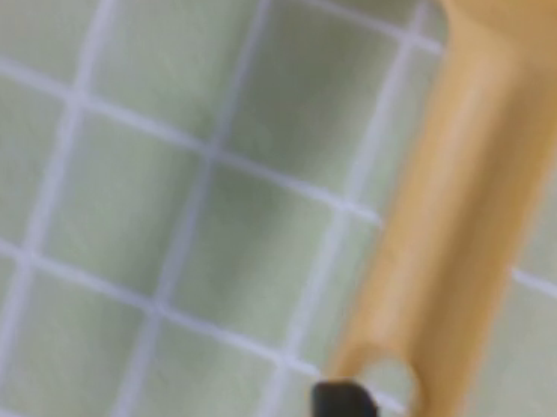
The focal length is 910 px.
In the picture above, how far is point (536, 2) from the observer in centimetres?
23.8

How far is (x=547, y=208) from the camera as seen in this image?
25.5 centimetres

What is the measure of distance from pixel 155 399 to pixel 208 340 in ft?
0.08

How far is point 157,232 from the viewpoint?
0.853 ft

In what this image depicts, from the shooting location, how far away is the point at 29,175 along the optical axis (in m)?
0.26

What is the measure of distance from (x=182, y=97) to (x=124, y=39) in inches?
0.89

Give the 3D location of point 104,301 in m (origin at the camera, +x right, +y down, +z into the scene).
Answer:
(-0.051, 0.027, 0.264)

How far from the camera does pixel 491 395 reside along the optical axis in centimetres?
26.4

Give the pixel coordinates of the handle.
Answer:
(458,240)

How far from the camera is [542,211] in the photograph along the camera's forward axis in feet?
0.84

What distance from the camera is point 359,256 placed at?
0.26 metres

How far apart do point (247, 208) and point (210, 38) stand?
49 mm

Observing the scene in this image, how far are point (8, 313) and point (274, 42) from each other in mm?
111

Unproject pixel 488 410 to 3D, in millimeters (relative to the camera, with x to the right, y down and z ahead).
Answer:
(60, 58, 265)

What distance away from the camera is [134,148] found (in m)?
0.26
